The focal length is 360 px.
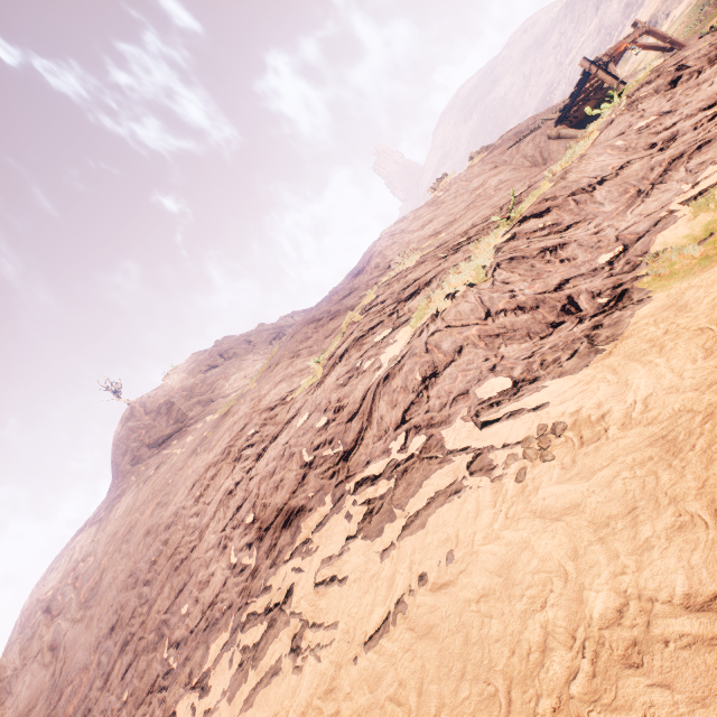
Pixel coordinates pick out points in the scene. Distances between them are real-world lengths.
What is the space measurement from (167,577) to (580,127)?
1010 inches

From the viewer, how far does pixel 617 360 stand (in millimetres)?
3582

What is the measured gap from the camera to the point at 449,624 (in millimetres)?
2643

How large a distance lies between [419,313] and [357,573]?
4.62 meters

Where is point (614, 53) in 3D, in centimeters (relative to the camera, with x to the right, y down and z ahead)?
(942, -1124, 1320)

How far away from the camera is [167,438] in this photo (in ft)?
90.0

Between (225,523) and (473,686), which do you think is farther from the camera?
(225,523)

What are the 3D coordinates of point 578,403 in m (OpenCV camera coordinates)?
(2.11, 0.43, 3.43)

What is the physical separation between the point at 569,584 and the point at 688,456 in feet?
3.38

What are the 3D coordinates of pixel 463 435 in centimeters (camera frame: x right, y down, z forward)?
(130, 95, 446)

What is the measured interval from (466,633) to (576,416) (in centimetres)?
204

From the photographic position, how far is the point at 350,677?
3.12 metres

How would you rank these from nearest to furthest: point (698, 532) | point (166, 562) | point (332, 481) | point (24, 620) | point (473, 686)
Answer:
point (698, 532), point (473, 686), point (332, 481), point (166, 562), point (24, 620)

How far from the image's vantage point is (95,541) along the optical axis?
19.1m

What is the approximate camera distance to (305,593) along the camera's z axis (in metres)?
4.80

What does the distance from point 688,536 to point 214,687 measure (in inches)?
268

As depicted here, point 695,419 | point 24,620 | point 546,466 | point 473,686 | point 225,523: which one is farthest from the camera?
point 24,620

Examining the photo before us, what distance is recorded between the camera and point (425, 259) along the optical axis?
11203mm

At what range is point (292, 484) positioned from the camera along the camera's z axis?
309 inches

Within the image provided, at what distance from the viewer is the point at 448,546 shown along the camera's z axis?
3314mm

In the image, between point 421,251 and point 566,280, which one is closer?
point 566,280

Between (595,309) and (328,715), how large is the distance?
16.9ft

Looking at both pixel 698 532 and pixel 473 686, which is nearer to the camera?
pixel 698 532
